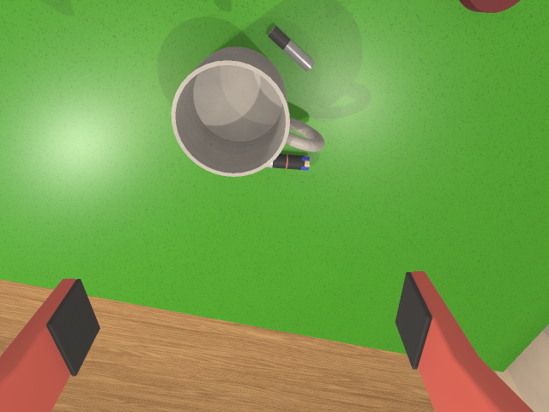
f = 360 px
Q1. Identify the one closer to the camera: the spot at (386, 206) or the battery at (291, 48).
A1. The battery at (291, 48).

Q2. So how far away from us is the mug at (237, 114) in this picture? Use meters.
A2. 0.335 m.

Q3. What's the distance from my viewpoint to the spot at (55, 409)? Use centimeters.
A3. 161.3 cm.

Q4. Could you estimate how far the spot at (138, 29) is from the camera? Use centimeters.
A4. 30.1 cm.

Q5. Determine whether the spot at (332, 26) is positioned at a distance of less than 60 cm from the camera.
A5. Yes.

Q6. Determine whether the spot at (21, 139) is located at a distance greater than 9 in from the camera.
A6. Yes.

